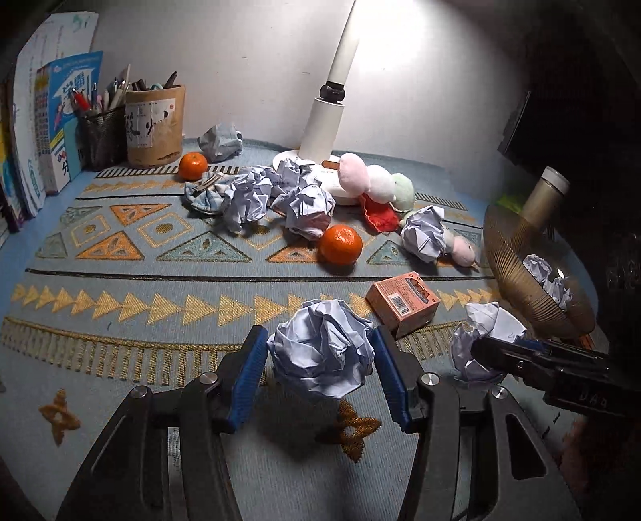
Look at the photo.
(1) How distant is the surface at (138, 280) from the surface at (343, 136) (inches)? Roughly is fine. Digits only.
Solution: 16
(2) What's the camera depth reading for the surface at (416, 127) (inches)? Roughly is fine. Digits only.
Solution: 16
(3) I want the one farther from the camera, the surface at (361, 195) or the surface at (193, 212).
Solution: surface at (361, 195)
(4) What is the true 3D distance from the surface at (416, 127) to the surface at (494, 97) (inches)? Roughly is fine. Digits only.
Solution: 10
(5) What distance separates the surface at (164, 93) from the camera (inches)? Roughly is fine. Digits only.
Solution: 9
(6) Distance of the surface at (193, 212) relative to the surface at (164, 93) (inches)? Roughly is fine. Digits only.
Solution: 7
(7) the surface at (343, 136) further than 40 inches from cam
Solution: No.
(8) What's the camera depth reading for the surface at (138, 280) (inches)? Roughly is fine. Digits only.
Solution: 6
